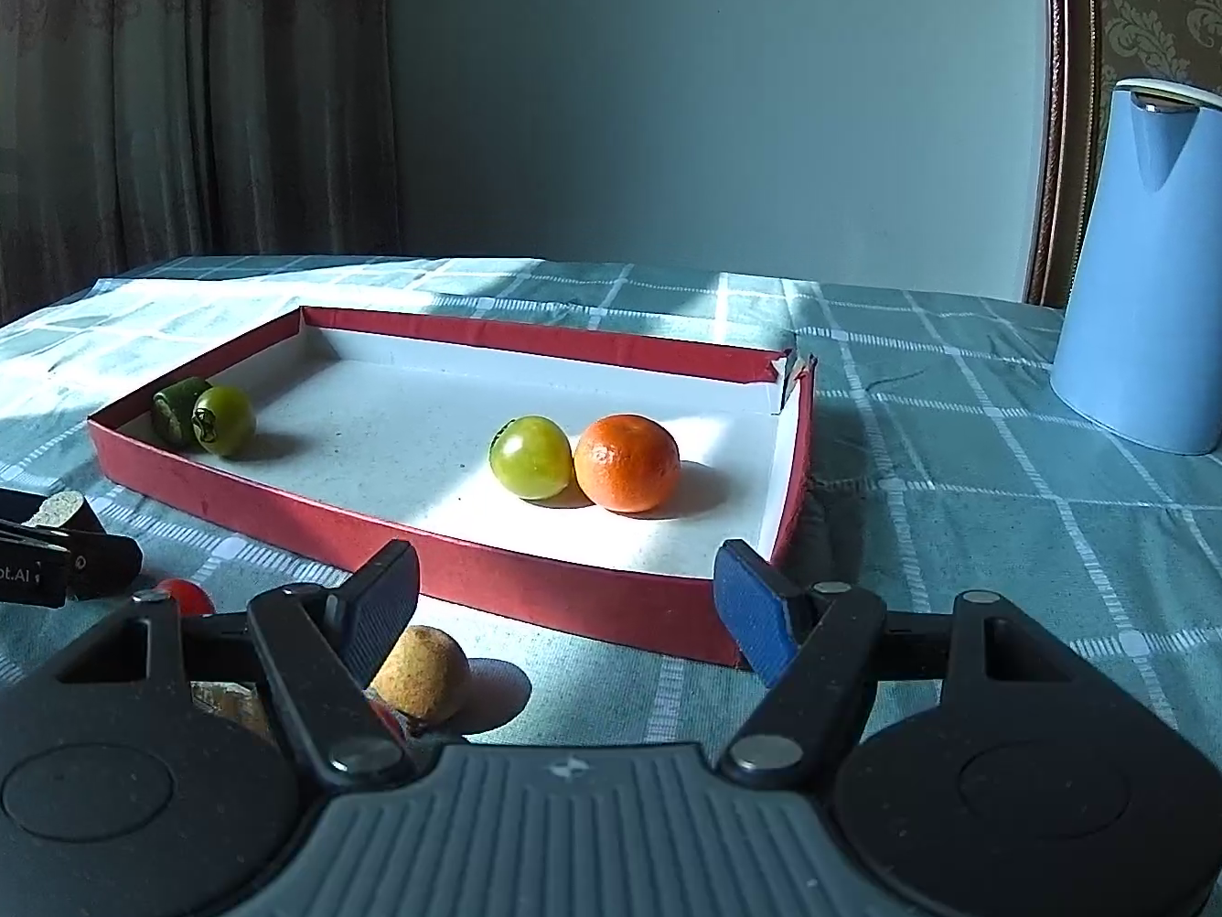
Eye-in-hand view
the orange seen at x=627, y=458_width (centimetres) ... 4.3
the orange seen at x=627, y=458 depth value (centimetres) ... 26.7
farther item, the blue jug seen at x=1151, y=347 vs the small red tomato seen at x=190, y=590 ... blue jug
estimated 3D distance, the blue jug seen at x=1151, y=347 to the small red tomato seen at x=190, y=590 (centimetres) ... 51.1
